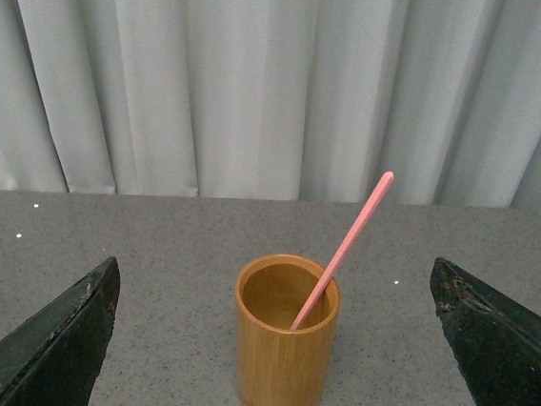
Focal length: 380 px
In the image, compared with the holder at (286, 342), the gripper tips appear higher.
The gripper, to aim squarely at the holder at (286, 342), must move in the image down.
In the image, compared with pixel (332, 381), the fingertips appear higher.
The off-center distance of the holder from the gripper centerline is 2.7 centimetres right.
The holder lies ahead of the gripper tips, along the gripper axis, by 10.2 centimetres.
